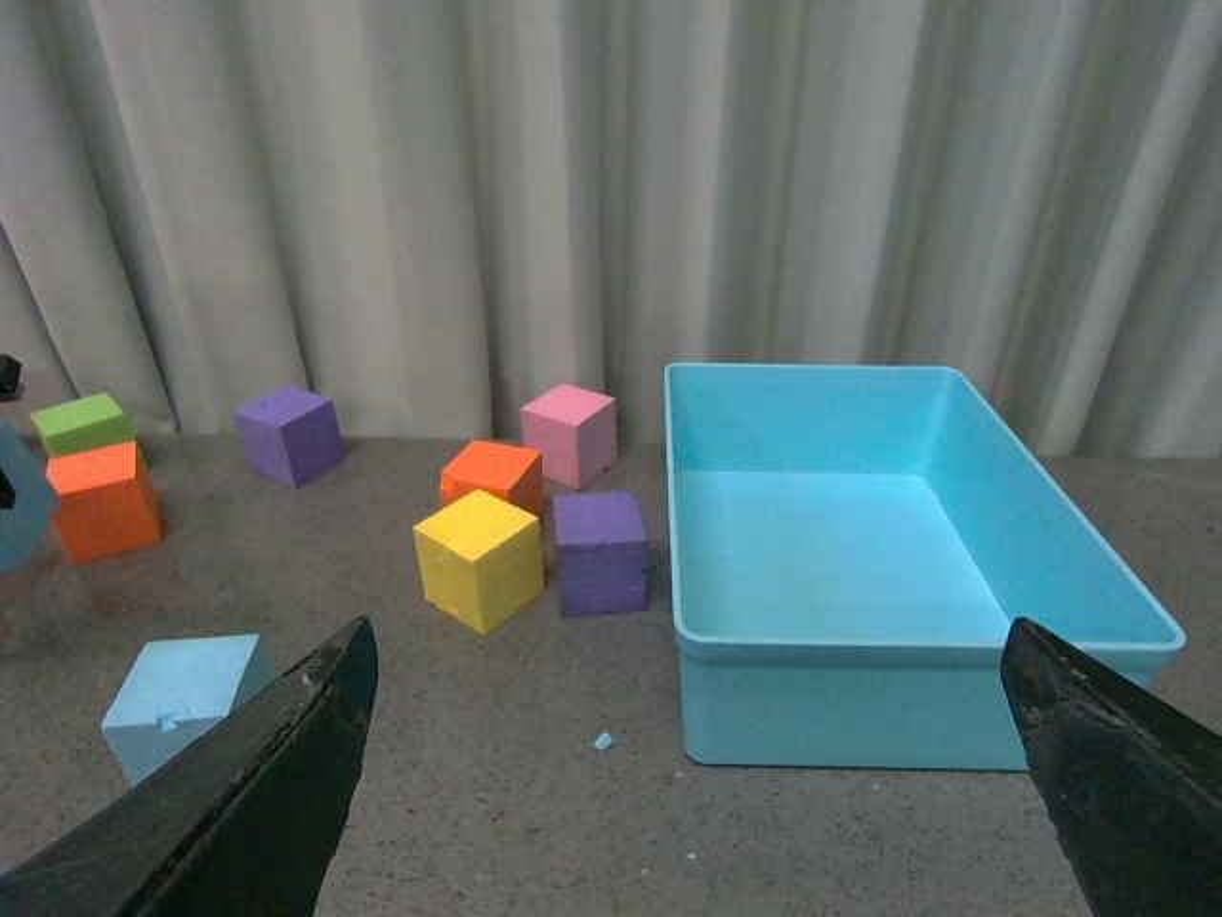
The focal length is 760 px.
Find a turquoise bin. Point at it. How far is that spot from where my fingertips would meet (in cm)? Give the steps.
Where the fingertips would meet: pixel (671, 638), depth ≈ 10.0 cm
Turquoise bin: pixel (867, 526), depth ≈ 60.5 cm
Ahead = object depth - fingertip depth = 60.5 - 10.0 = 50.5 cm
Right of the fingertips ≈ 19.6 cm
Down from the fingertips ≈ 2.4 cm
Distance = √(ahead² + right² + down²) = √(50.5² + 19.6² + 2.4²) = 54.2 cm
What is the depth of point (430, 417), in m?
0.736
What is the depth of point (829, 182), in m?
0.645
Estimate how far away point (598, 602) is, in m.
0.511
